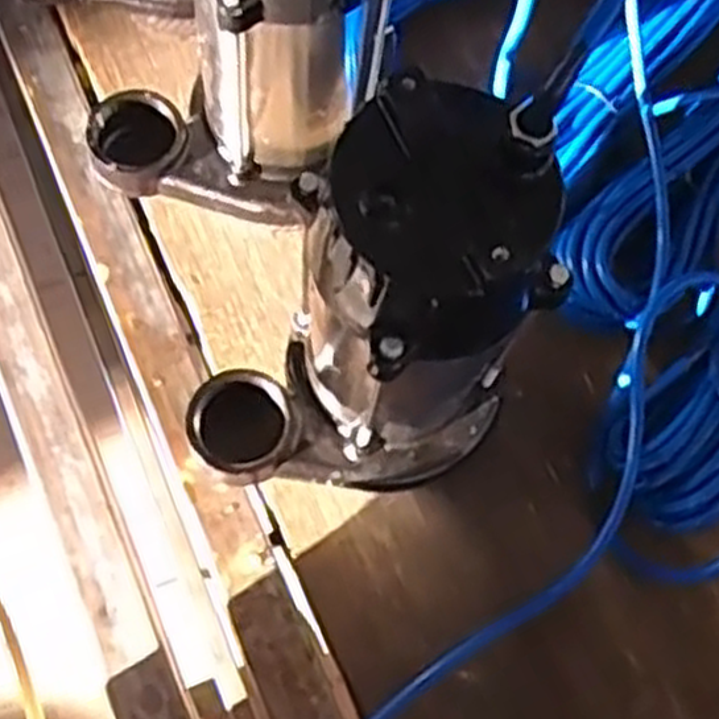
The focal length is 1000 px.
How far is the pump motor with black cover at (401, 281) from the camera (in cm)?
44.1
